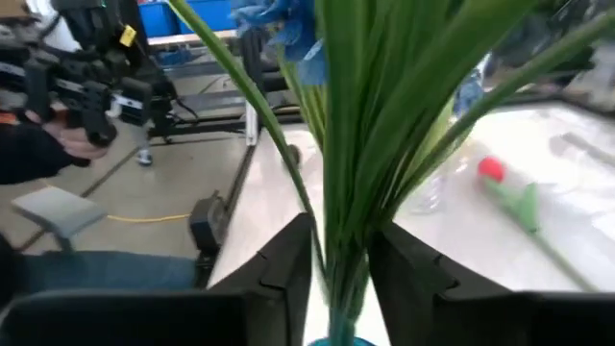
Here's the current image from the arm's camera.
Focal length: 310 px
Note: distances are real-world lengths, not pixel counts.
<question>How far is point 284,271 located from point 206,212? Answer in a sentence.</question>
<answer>A string stretched from point 284,271 to point 206,212 would measure 31.5 cm.</answer>
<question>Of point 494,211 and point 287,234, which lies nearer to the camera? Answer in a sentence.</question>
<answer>Of point 494,211 and point 287,234, the one in front from the camera's view is point 287,234.</answer>
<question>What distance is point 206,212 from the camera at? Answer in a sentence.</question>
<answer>The estimated depth of point 206,212 from the camera is 35.6 cm.</answer>
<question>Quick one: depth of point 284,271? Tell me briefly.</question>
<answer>The camera is separated from point 284,271 by 6.4 cm.</answer>
